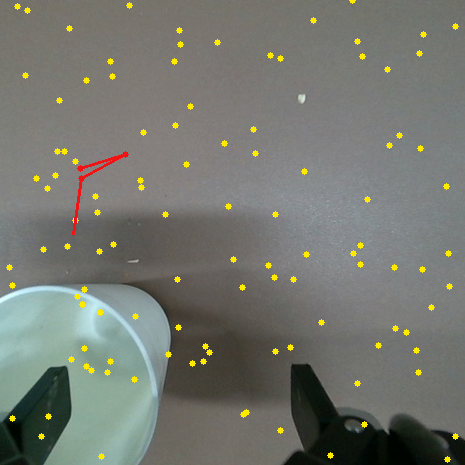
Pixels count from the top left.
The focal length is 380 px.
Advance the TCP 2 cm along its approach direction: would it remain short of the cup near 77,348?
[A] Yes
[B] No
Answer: A
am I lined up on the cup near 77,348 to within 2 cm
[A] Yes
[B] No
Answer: B
